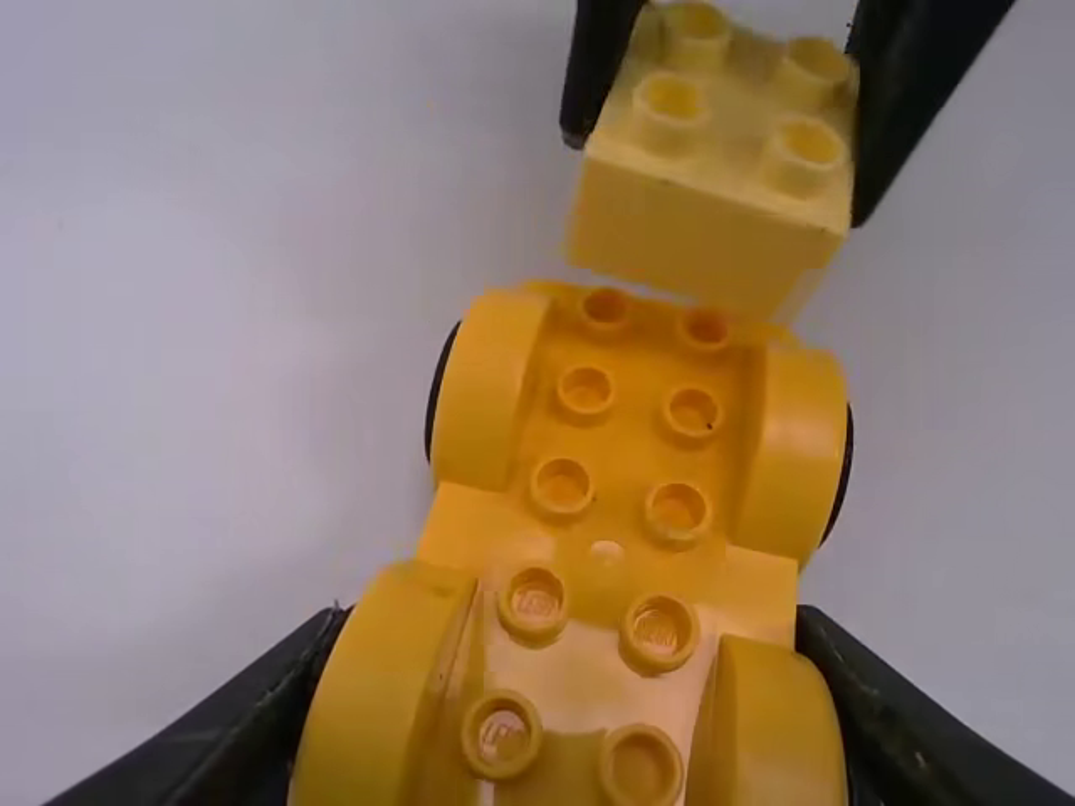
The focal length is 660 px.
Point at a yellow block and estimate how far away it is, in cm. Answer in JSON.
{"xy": [714, 200], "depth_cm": 7.4}
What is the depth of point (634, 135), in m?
0.075
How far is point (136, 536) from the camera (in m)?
0.105
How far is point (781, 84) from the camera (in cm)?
8.3
